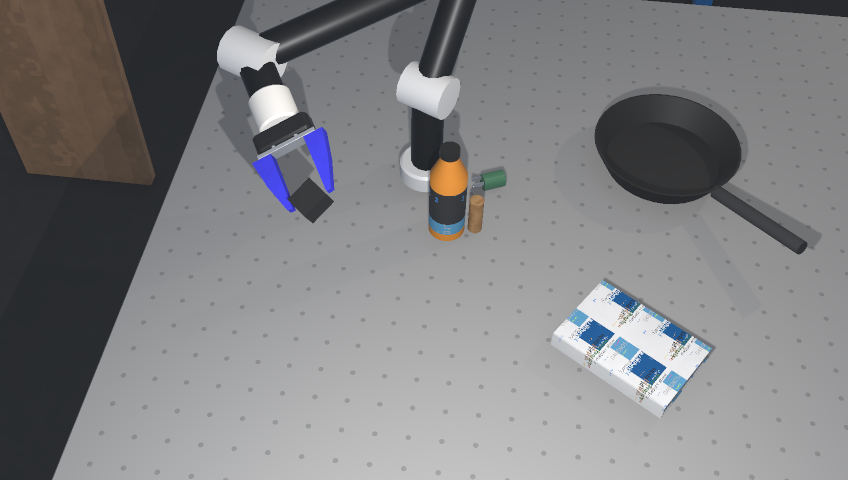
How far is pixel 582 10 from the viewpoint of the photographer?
1.846m

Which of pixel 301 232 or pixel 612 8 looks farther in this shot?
pixel 612 8

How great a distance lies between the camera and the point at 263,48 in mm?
1283

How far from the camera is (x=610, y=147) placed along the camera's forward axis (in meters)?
1.596

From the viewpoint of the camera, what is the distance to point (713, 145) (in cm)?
159.4

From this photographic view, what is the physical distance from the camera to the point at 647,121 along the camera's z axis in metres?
1.636

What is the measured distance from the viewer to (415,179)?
1.507 meters

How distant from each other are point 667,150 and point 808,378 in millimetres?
462

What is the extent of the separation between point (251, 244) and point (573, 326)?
1.667ft

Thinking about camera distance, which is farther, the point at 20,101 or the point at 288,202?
the point at 20,101

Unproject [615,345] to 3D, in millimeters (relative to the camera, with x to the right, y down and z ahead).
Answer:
(267, 147, 1309)

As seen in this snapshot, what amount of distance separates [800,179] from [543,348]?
566 mm

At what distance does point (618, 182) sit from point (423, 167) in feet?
1.052

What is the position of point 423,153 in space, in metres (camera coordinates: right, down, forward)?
(-0.001, -0.137, 1.483)

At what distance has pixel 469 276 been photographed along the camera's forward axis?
1.420 meters

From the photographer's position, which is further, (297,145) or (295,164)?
(295,164)

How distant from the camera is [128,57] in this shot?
3.118m
